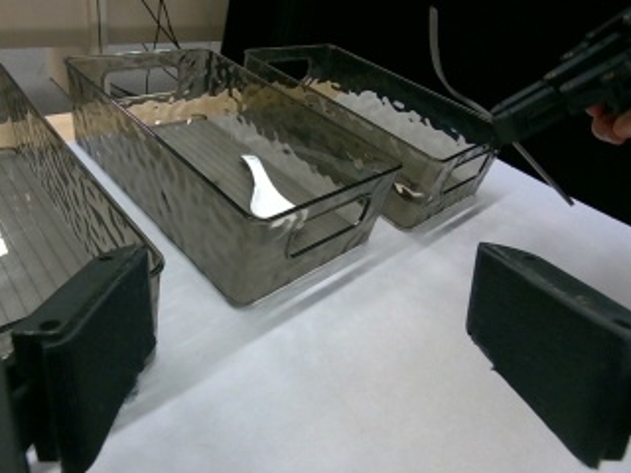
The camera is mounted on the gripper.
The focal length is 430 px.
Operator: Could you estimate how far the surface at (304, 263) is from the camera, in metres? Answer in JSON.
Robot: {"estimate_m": 0.305}
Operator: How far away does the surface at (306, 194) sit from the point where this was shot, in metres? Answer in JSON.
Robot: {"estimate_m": 0.402}
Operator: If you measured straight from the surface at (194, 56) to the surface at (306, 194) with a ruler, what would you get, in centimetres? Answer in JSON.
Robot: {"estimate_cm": 19.1}
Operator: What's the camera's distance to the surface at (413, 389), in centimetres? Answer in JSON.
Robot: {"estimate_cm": 26.7}
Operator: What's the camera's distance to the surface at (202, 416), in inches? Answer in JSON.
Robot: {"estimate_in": 8.6}
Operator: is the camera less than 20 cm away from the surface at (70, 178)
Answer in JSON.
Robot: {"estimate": false}
